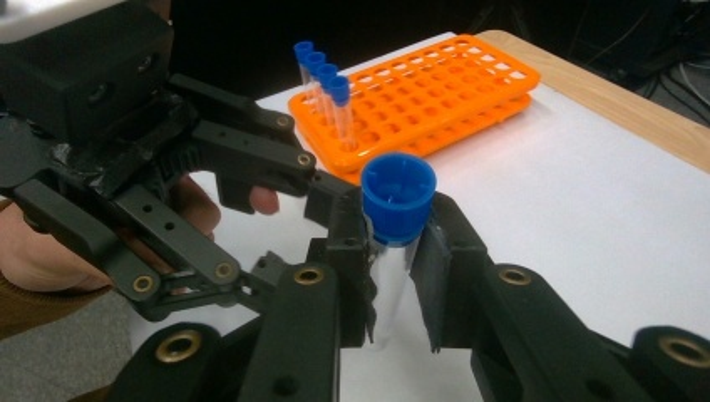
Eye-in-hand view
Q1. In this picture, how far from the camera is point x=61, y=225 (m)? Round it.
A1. 0.11m

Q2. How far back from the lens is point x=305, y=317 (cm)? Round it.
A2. 6cm

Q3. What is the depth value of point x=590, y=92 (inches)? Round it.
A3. 18in

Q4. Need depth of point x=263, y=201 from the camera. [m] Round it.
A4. 0.17m

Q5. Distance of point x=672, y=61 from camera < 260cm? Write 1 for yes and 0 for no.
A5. 1

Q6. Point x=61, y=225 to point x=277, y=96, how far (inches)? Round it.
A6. 15in

